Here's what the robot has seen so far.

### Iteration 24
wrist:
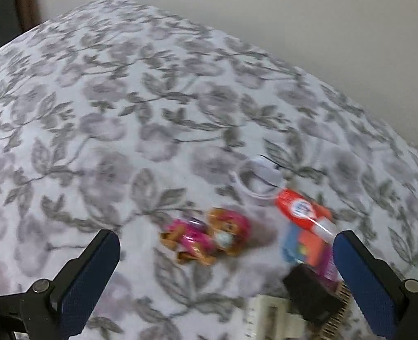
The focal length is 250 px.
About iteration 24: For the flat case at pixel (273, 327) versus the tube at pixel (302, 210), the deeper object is the tube.

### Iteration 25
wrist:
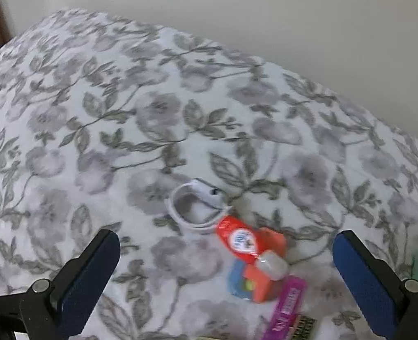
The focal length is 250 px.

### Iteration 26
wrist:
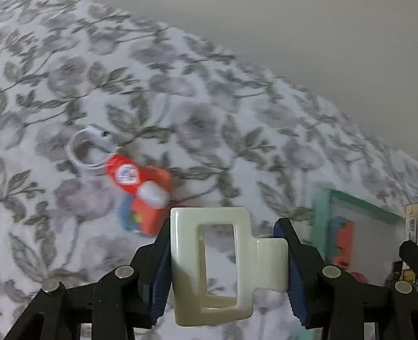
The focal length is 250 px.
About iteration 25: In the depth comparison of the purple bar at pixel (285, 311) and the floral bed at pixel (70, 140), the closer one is the purple bar.

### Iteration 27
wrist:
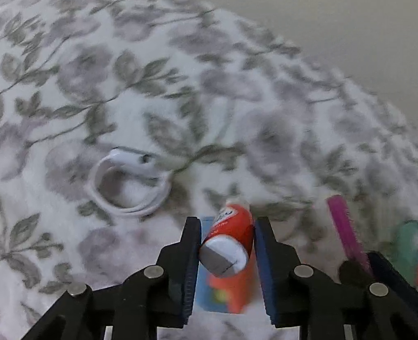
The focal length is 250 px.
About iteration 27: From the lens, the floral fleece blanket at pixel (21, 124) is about 7 inches away.
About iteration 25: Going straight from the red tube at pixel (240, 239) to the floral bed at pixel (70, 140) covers 10 inches.
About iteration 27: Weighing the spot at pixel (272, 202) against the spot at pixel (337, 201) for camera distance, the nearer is the spot at pixel (337, 201).
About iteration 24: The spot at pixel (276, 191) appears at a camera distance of 10 inches.
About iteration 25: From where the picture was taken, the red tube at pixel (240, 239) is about 8 inches away.
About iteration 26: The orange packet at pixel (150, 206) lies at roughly 9 inches from the camera.
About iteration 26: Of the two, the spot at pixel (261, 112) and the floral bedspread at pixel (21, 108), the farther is the spot at pixel (261, 112).
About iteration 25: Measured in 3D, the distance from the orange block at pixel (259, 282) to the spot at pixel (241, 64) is 13 inches.
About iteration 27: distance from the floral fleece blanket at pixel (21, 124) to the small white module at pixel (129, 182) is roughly 5 inches
